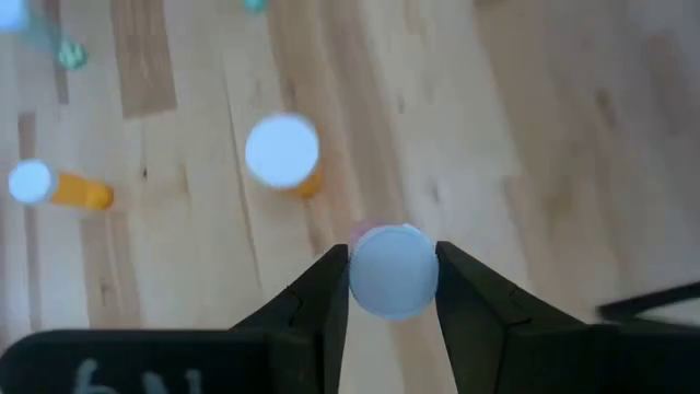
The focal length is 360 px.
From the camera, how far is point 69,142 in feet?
0.952

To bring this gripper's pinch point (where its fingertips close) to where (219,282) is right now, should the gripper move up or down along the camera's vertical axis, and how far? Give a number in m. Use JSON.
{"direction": "down", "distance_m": 0.044}

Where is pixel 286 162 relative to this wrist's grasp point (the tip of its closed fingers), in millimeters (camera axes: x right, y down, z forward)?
(-52, -42, 104)

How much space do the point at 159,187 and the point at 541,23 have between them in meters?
0.346

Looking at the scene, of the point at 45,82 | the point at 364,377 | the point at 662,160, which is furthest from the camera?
the point at 45,82

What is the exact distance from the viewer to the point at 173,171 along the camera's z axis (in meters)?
0.284

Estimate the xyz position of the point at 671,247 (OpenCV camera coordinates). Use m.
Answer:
(0.239, 0.036, 0.265)

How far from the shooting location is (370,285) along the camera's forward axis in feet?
0.316

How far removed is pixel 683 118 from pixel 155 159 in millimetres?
426

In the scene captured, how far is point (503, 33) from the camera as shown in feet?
0.978

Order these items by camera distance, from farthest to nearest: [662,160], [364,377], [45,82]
[45,82]
[662,160]
[364,377]

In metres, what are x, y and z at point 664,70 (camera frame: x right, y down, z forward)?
(0.255, -0.107, 0.289)

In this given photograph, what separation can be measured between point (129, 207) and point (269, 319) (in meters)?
0.274

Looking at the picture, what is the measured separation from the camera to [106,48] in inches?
11.97

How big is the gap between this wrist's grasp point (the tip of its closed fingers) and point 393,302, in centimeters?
1.6

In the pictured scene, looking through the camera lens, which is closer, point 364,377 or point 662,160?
point 364,377

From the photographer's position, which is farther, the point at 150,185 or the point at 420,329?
the point at 150,185

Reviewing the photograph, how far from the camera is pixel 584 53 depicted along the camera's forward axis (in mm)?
293

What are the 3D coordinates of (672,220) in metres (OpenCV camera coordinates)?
(0.243, 0.015, 0.269)

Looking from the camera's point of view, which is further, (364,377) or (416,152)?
(416,152)

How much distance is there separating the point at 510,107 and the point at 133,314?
1.103 feet

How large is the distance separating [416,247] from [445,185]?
0.627 ft

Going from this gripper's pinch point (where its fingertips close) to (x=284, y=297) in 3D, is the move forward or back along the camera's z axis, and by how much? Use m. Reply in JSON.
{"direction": "back", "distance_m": 0.039}

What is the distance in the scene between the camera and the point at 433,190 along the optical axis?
0.277m

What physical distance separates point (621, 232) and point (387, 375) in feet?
0.681

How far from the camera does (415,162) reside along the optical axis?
0.922 feet

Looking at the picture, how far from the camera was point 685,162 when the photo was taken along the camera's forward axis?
0.276m
